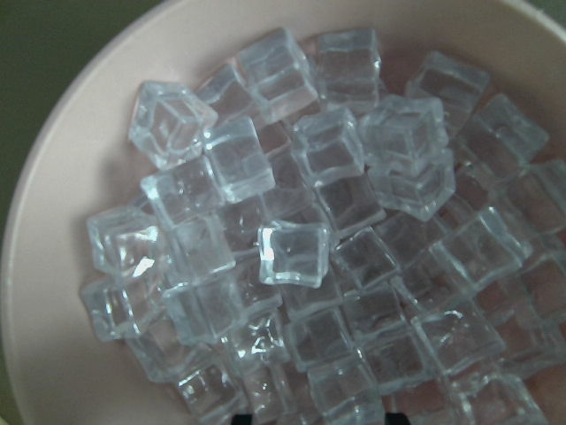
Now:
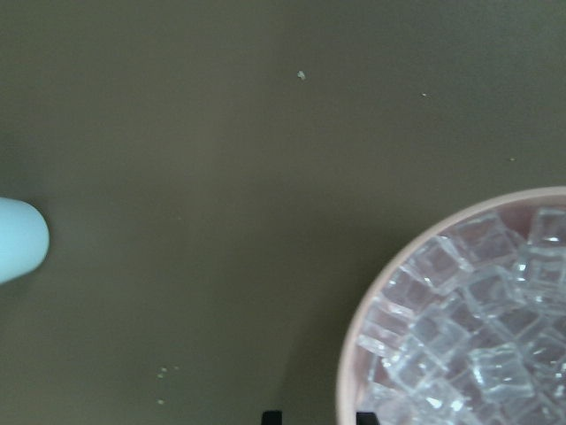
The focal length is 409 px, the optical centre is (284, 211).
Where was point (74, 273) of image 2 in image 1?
out of view
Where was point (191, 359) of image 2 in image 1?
out of view
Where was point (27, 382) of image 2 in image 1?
out of view
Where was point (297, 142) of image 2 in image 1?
out of view
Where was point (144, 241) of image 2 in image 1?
out of view
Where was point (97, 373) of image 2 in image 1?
out of view
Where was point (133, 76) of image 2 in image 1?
out of view
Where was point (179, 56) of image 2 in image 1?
out of view
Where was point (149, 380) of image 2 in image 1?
out of view
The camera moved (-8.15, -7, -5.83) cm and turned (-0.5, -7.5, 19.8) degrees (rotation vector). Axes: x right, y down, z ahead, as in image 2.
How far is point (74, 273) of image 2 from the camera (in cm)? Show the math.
Match in image 1: out of view, so can't triangulate
Estimated depth ≈ 32.0 cm
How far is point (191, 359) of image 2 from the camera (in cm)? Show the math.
Match in image 1: out of view, so can't triangulate
Estimated depth ≈ 30.6 cm
